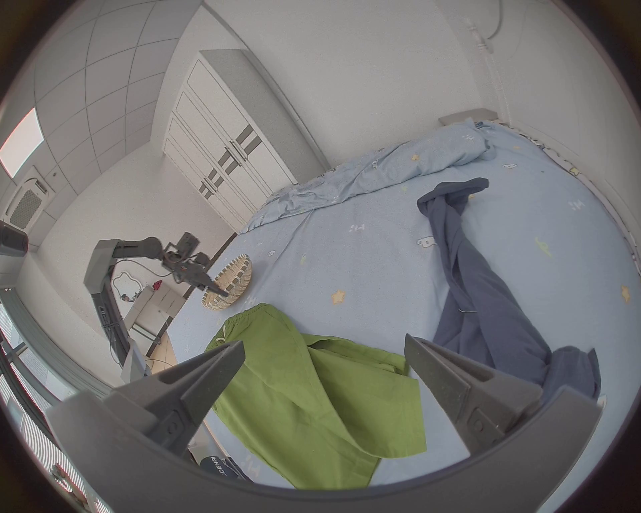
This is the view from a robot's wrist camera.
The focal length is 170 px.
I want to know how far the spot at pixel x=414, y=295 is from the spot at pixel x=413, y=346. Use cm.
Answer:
23.6 cm
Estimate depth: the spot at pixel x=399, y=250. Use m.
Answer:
0.373 m
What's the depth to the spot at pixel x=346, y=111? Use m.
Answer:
1.222 m
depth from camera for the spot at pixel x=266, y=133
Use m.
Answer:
1.181 m
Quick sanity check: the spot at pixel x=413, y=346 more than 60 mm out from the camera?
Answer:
yes
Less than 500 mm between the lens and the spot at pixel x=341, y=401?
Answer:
yes
